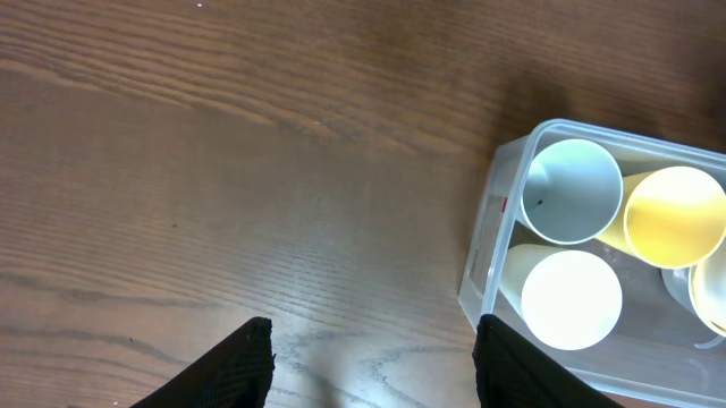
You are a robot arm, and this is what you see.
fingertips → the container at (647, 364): 17in
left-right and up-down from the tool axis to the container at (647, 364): right: 11in; down: 10in
